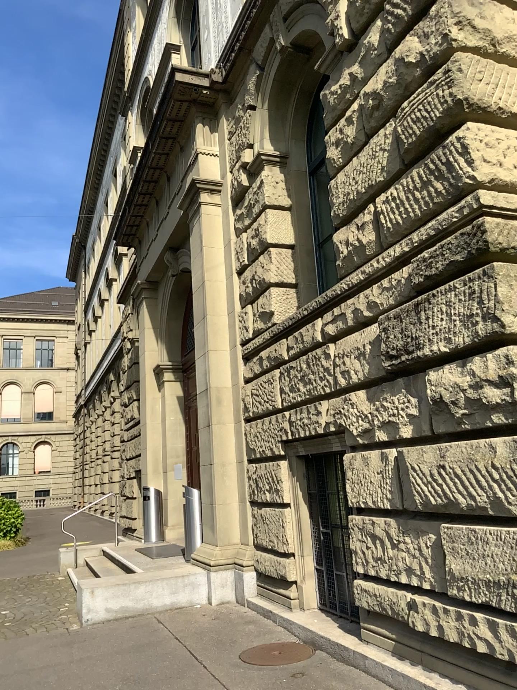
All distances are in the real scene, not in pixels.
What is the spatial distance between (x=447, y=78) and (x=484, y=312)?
1.71 m

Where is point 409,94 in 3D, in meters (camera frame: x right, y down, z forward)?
(1.13, -1.81, 4.28)

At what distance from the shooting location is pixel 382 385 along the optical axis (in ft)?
14.8

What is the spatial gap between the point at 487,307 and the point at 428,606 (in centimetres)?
203

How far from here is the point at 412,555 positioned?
13.1 ft

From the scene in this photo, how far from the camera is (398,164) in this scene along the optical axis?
4469 mm

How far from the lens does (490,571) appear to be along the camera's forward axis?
10.8 ft

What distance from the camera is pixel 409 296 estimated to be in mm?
4188

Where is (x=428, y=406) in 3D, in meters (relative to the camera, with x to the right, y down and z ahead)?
(1.18, 0.48, 3.96)

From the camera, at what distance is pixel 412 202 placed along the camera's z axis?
428cm

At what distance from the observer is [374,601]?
14.6 feet

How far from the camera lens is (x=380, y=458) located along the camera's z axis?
447cm

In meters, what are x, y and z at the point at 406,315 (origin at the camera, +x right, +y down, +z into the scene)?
(1.08, -0.16, 4.16)

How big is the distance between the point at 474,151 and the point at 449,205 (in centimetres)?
37

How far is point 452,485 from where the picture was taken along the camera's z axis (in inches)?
143
